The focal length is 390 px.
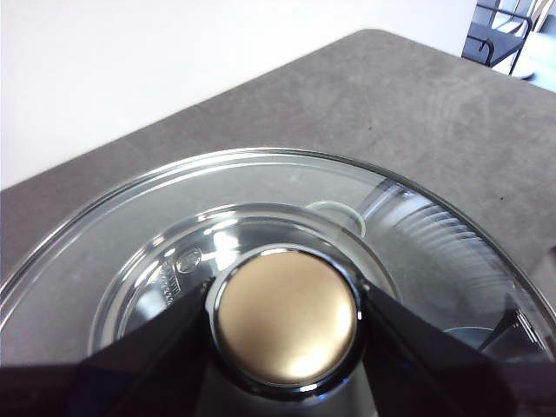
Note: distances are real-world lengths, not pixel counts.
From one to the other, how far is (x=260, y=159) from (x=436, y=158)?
52.9 cm

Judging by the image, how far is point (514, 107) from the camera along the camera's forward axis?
752mm

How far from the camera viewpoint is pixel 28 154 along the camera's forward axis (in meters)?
0.616

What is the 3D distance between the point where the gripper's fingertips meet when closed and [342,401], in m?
0.040

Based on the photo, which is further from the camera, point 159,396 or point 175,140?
point 175,140

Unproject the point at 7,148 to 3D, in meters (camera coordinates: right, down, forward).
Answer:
(-0.412, -0.090, 0.589)

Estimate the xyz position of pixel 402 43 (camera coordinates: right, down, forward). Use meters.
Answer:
(0.286, -0.402, 0.960)

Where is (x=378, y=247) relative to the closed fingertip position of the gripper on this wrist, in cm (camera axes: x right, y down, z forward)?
(4.2, -1.0, 4.4)

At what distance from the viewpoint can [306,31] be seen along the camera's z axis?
894 millimetres

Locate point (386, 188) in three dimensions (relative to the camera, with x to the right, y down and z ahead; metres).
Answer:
(0.048, -0.009, 0.185)

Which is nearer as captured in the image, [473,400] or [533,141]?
[473,400]

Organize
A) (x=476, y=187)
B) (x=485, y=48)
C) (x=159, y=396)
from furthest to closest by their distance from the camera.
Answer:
1. (x=485, y=48)
2. (x=476, y=187)
3. (x=159, y=396)

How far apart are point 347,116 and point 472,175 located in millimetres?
246

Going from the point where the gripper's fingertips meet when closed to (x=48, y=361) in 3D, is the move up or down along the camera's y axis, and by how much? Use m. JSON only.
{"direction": "down", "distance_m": 0.030}

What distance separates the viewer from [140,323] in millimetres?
158

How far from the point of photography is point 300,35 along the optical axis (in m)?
0.886

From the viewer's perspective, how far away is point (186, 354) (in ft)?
0.320

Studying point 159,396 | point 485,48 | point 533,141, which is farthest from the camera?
point 485,48

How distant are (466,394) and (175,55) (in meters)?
0.740

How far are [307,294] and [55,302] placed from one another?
11.0 centimetres

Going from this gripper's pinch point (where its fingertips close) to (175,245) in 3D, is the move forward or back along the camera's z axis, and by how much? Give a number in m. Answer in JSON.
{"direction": "forward", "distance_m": 0.041}

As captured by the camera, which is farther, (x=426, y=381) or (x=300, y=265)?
(x=300, y=265)

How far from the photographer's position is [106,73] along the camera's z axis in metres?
0.634

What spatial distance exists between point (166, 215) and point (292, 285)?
94 mm

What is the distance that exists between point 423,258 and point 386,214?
0.083ft

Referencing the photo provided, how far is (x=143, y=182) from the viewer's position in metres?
0.183

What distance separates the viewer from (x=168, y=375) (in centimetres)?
8.8
